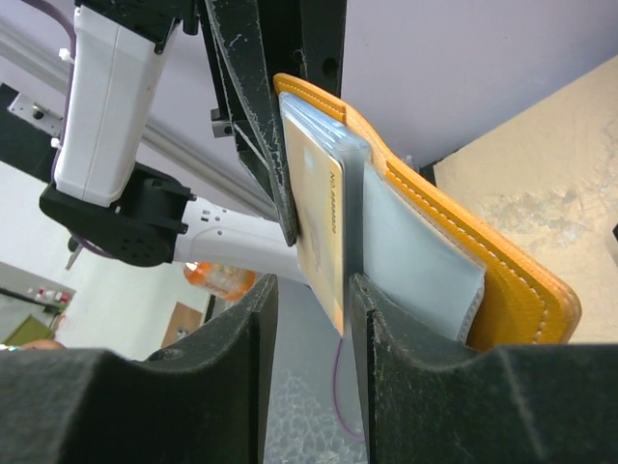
Assess if pixel (x=389, y=310) is at a larger distance from the camera than the pale credit card at (x=319, y=213).
no

Distance of the blue-grey sleeves at (x=414, y=250) from the lens?
107 mm

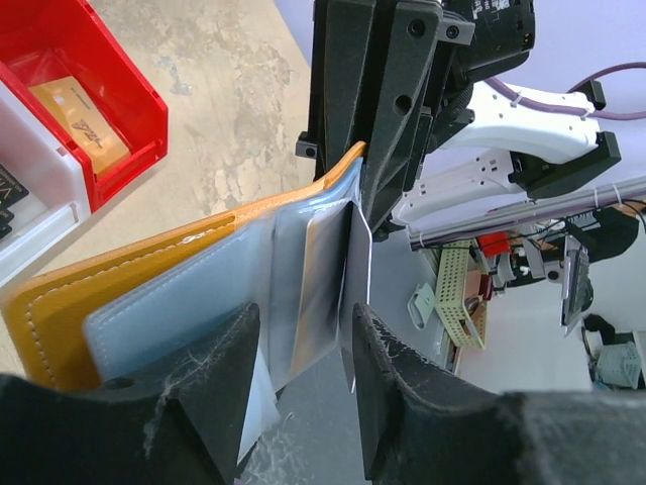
Assess if the white bin at (x=30, y=197) is at a larger distance from the camera than the holder at (x=122, y=271).
yes

Distance of pixel (x=379, y=196) from the lens?
221 mm

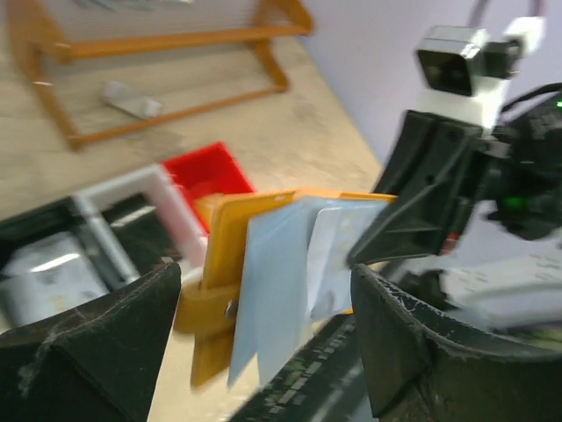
Assess if pixel (x=119, y=18) is at a larger distance from the camera than pixel (x=474, y=176).
yes

Distance of the cards at (x=333, y=251) from the lens?
229 mm

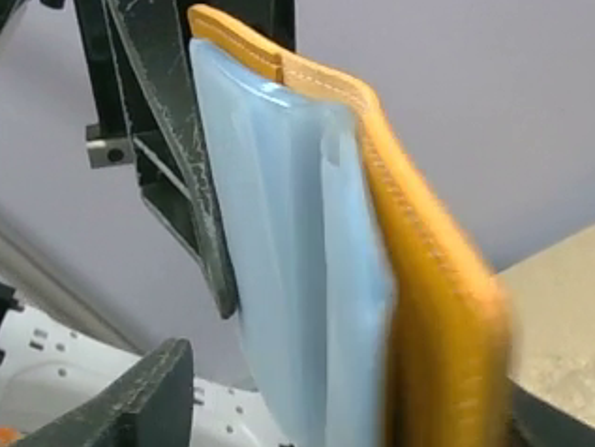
Assess if pixel (x=183, y=320) is at a larger distance from the camera than pixel (x=126, y=47).
yes

Distance of pixel (x=218, y=376) from the lens?
862 mm

